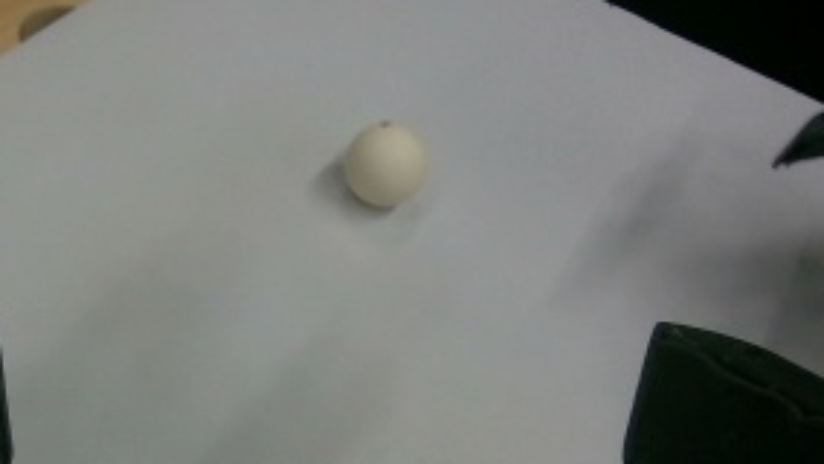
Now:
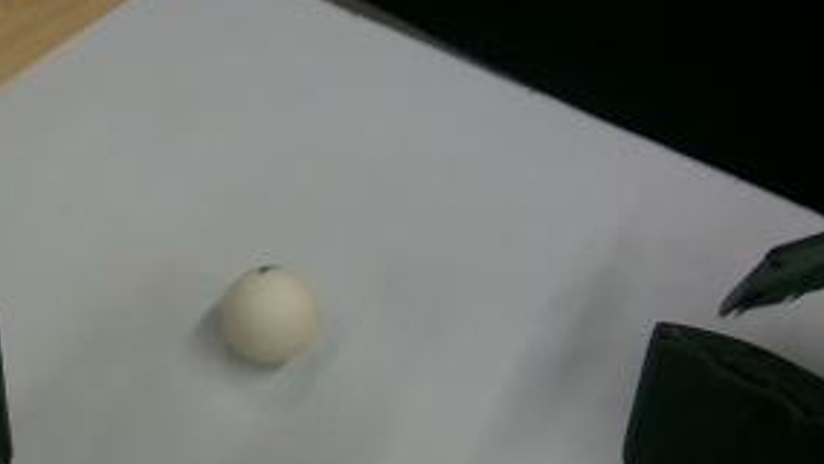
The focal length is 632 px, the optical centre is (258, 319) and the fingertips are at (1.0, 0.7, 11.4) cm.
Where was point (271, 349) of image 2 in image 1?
[385, 194]
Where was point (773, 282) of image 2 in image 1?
[821, 132]
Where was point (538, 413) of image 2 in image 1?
[600, 274]
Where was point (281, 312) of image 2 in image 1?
[396, 162]
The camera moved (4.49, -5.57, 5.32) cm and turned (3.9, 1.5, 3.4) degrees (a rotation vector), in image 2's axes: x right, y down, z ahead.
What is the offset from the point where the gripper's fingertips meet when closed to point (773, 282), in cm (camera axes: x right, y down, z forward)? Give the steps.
Same point in image 1: (821, 132)
Lens distortion: small
Corrected for the turn = (821, 132) rotated by (-3.9, -1.5, -3.4) degrees = (772, 150)
Parallax in y = 150 - 282 = -132 px
Pixels from centre = 150 - 319 = -169 px
Depth = (focal length * move down - pixels from centre * move ahead) / parallax = (632 * (-5.57) - (-169) * 5.32) / (-132) = (-3520.24 - (-899.08)) / (-132) = -2621.16 / (-132) = 19.9 cm
Right of the camera: about 16.4 cm
Down from the camera: about -1.2 cm
From the fingertips = (right, down, depth) - fingertips = (16.4, -1.2, 19.9) - (1.0, 0.7, 11.4) = (15.4, -1.9, 8.5) cm
Is that point where the fingertips would close? no
